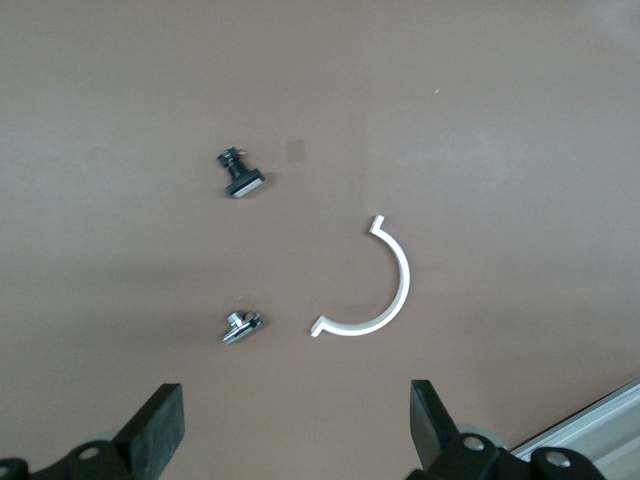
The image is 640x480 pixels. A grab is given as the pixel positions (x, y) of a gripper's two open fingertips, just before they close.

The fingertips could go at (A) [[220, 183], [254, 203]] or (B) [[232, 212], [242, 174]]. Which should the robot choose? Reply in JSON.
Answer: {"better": "A", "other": "finger_hits_object"}

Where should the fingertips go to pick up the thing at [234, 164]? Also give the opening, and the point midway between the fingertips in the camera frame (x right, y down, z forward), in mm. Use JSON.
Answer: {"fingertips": [[221, 189], [263, 165]], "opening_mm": 68, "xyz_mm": [-113, -94, 546]}

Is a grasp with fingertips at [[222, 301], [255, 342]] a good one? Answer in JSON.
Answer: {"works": true}

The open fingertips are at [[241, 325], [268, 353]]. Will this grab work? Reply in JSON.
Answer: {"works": false, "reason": "finger_hits_object"}

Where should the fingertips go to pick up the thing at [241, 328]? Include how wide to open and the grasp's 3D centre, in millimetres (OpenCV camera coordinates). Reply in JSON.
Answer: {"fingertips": [[227, 306], [250, 338]], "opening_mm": 58, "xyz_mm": [-124, 115, 567]}

